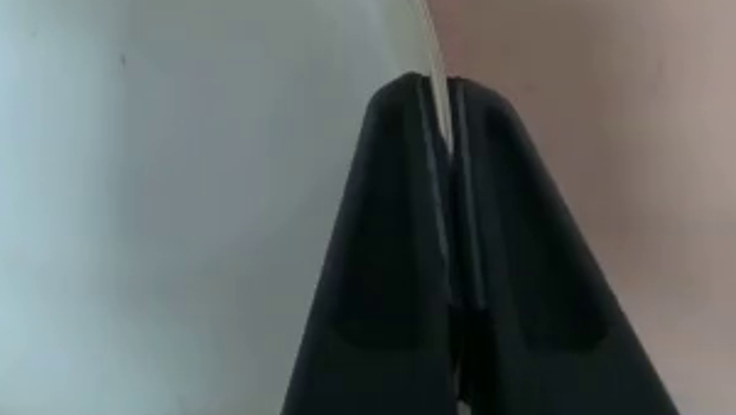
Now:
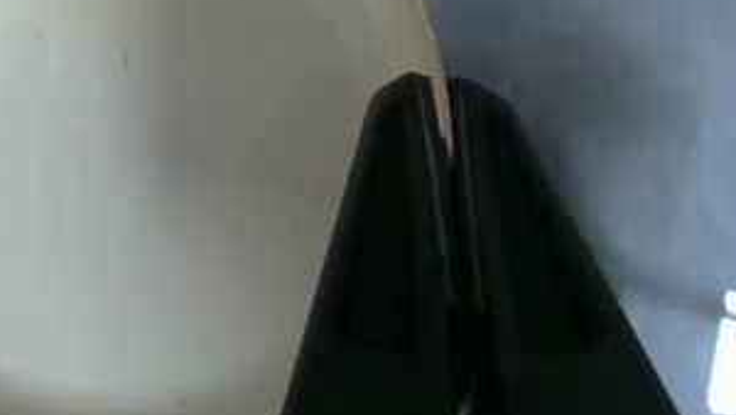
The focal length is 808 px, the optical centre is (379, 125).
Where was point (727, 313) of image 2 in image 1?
out of view
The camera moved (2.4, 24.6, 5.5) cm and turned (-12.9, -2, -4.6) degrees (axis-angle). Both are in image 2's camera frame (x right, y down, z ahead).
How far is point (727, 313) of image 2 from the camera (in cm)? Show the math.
Match in image 1: out of view, so can't triangulate
Estimated depth ≈ 88.0 cm
